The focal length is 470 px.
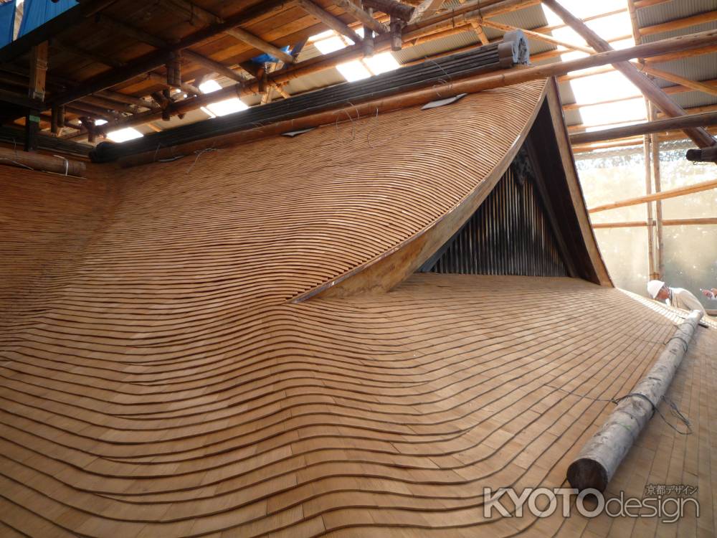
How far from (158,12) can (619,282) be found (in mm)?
11536

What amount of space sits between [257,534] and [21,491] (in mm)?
700

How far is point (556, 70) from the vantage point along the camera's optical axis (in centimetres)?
354

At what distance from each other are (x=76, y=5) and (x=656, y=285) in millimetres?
8709

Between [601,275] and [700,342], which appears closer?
[700,342]

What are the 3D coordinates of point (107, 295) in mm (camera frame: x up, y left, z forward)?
(-128, 1230, 2293)

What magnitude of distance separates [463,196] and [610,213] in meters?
10.7

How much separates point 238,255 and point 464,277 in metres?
1.69

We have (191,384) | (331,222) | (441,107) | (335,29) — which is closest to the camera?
(191,384)

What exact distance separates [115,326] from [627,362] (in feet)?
8.34

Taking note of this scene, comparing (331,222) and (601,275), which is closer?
(331,222)

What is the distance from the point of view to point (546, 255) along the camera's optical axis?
16.1ft

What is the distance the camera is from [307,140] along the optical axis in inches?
165

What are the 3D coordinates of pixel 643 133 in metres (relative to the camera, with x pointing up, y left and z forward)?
(1.42, -2.98, 4.89)

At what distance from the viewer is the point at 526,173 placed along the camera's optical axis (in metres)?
4.34

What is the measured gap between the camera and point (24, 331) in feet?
6.95

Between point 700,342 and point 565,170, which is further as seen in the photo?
point 565,170

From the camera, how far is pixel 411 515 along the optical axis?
3.51ft

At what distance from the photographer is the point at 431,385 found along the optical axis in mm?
1644

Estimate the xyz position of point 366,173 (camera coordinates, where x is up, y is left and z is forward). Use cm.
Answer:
(59, -5, 290)

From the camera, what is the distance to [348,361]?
160 centimetres

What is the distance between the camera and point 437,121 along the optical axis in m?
3.51

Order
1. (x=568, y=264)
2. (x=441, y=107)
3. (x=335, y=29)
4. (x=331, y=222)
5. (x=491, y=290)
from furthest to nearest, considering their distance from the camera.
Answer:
(x=568, y=264)
(x=335, y=29)
(x=441, y=107)
(x=491, y=290)
(x=331, y=222)
